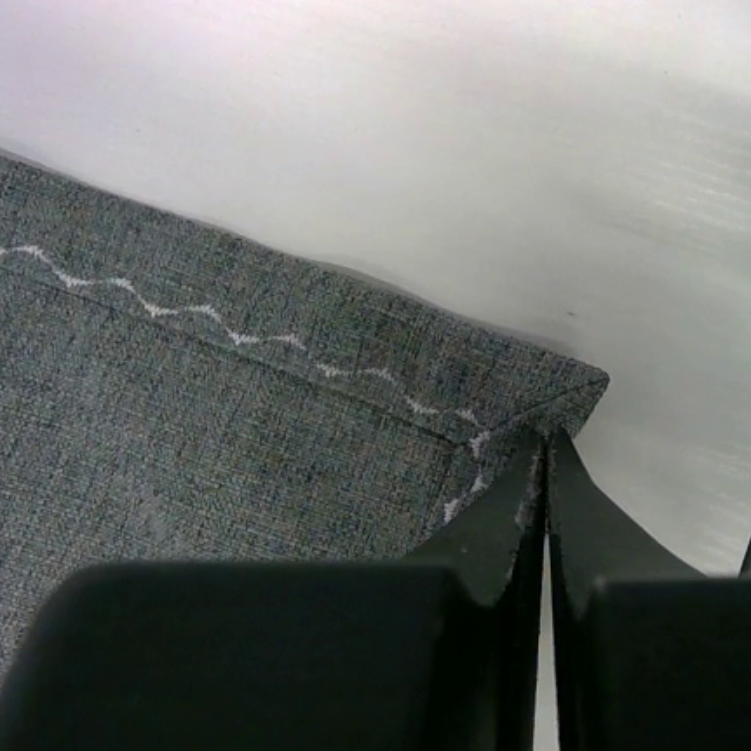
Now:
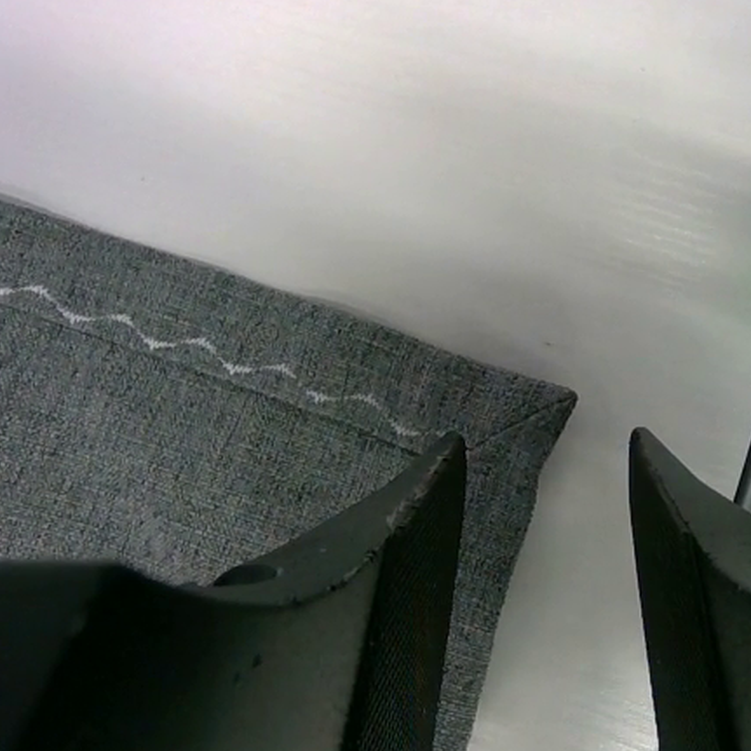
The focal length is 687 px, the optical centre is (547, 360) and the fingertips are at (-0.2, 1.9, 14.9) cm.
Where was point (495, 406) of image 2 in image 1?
[519, 384]
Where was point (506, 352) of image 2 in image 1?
[527, 323]
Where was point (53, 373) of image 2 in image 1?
[48, 340]
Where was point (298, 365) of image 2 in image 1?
[308, 335]
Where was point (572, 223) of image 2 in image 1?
[599, 186]
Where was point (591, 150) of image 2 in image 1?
[620, 107]
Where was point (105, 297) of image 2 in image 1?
[104, 259]
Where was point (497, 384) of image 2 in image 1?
[522, 359]
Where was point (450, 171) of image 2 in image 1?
[469, 132]
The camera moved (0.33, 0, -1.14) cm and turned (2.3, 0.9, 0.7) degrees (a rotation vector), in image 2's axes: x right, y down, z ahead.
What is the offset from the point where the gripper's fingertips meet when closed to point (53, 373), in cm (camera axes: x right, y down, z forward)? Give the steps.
Same point in image 1: (48, 340)
Lens distortion: small
Corrected for the turn = (48, 340) rotated by (-2.3, -0.9, -0.7) degrees = (31, 374)
Disparity in x = 31 - 53 = -22 px
Pixels from centre = 31 - 547 = -516 px
Depth = (focal length * move right - pixels from centre * move ahead) / disparity = (687 * 0.33 - (-516) * (-1.14)) / (-22) = (226.71 - 588.24) / (-22) = -361.53 / (-22) = 16.4 cm
Right of the camera ~ -12.0 cm
Down from the camera ~ 0.3 cm
Offset = (right, down, depth) - fingertips = (-12.0, 0.3, 16.4) - (-0.2, 1.9, 14.9) = (-11.8, -1.6, 1.5) cm
Would closing now pinch that exact spot? no
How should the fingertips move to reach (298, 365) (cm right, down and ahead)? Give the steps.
Same point in image 1: (308, 335)
Lens distortion: small
Corrected for the turn = (308, 335) rotated by (-2.3, -0.9, -0.7) degrees = (296, 366)
Disparity in x = 296 - 298 = -2 px, too small to triangulate
Estimated depth ~ 16.9 cm
Right of the camera = (x - centre x) * depth / focal length = (298 - 547) * 16.9 / 687 = -6.1 cm
Down from the camera = (y - centre y) * depth / focal length = (365 - 360) * 16.9 / 687 = 0.1 cm
Offset = (right, down, depth) - fingertips = (-6.1, 0.1, 16.9) - (-0.2, 1.9, 14.9) = (-5.9, -1.8, 2.0) cm
Would closing now pinch that exact spot? no
